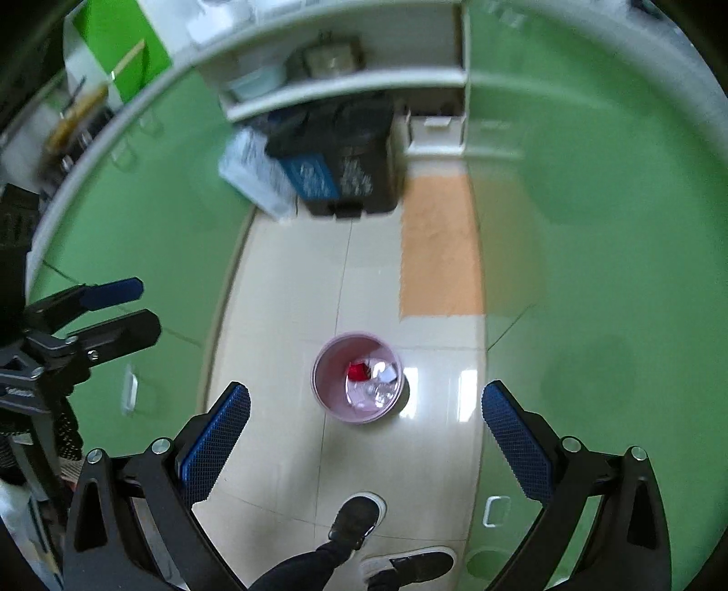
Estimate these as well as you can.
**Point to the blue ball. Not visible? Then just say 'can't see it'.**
can't see it

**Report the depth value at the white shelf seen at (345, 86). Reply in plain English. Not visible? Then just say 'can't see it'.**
75 centimeters or so.

